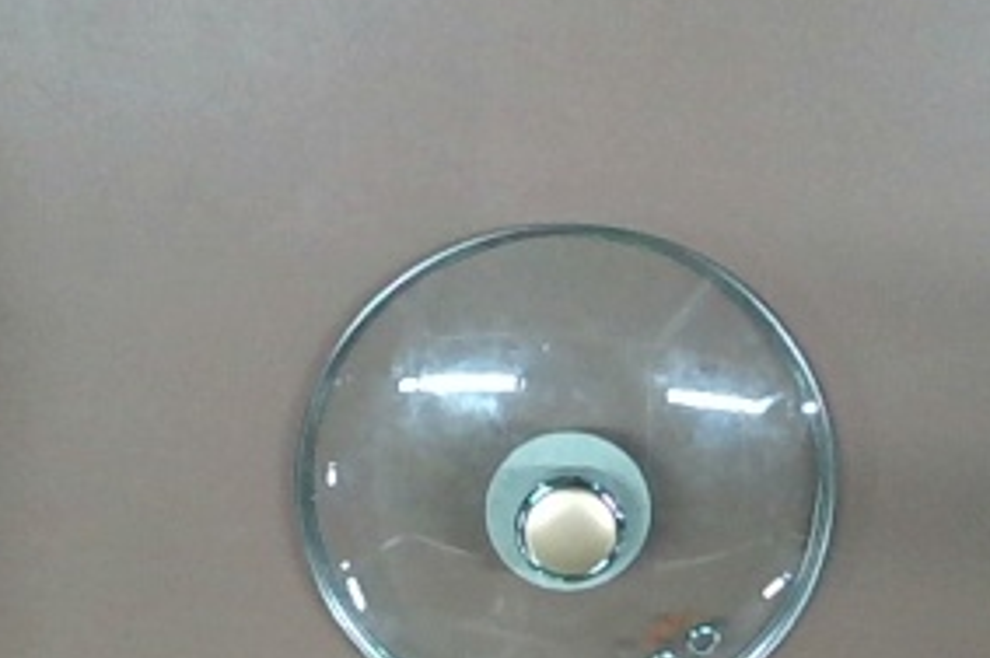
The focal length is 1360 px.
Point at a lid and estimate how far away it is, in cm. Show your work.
Location: (568, 467)
Endpoints: (299, 481), (837, 481)
Size in pixels = 837 − 299 = 538 px
Actual size ≈ 24.3 cm
Depth = focal length × actual size ÷ size in pixels = 1360 × 24.3 ÷ 538 = 61.4 cm
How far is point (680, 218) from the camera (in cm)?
59.4
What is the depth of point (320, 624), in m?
0.633
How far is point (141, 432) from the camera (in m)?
0.618
